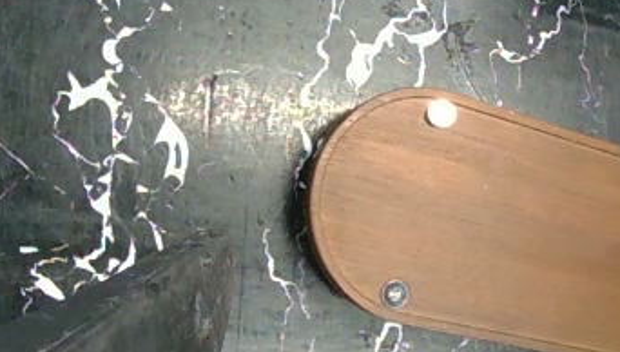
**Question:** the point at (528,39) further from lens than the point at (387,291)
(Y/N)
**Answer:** Y

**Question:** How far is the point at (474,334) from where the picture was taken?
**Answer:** 33.2 cm

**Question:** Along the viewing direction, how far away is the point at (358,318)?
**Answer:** 34.7 cm

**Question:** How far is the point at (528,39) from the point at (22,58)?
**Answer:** 22.2 cm

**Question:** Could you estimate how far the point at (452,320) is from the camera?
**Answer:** 32.9 cm

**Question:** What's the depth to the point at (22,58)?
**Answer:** 32.5 cm

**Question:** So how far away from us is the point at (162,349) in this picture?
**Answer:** 12.2 cm

